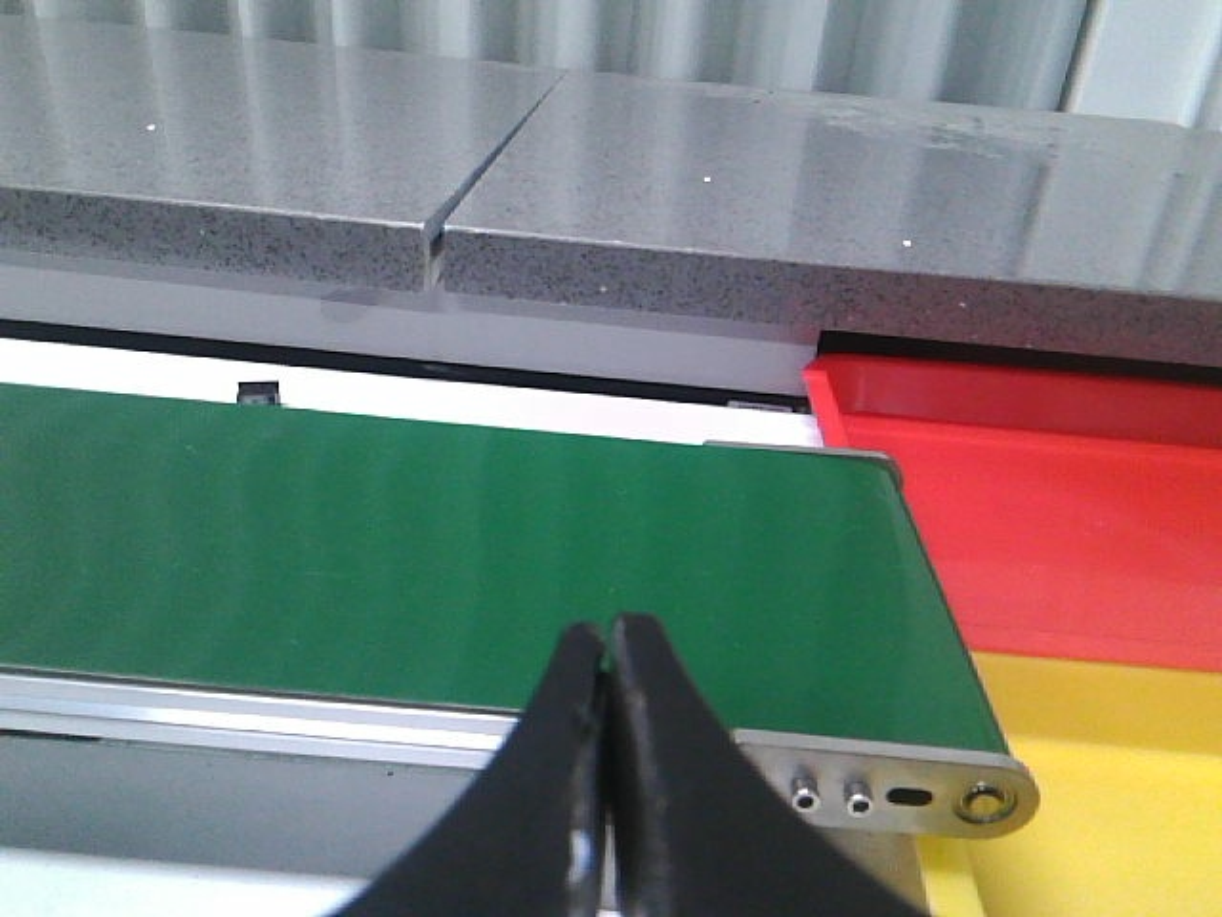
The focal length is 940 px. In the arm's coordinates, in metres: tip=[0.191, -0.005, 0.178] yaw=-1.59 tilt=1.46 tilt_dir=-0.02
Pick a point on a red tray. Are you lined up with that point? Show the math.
Red tray: pixel (1062, 491)
Spot straight below the gripper: below the picture
Error right in the picture ≈ 0.239 m
Error up in the picture ≈ 0.343 m
Picture right, in the arm's axes = (cos(yaw), sin(yaw)) = (cos(-1.59), sin(-1.59)) = (-0.019, -1.000)
Picture up, in the arm's axes = (-sin(yaw), cos(yaw)) = (1.000, -0.019)
Move = error right * picture right + error up * picture up = 0.239 * (-0.019, -1.000) + 0.343 * (1.000, -0.019) = (0.338, -0.246) m
New position = tip + move = (0.191, -0.005) + (0.338, -0.246) = (0.529, -0.251) m
Distance to move = sqrt(0.338^2 + (-0.246)^2) = 0.418 m
Lined up (within 0.02 m)? 0.418 >= 0.02, so no
